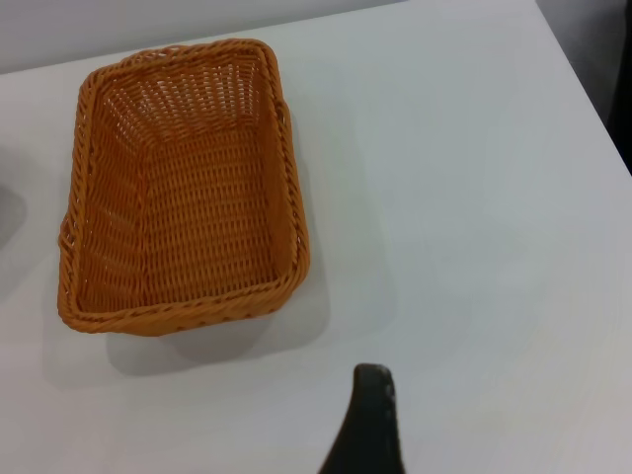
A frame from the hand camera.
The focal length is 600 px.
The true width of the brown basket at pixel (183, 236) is 8 in.
